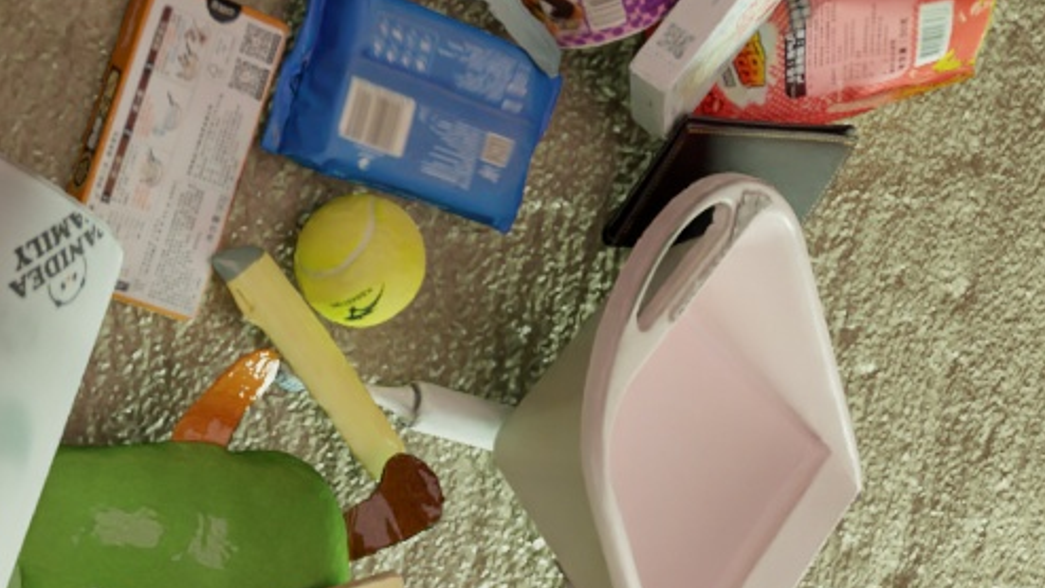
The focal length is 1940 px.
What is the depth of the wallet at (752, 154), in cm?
106.4
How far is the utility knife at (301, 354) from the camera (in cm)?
95.5
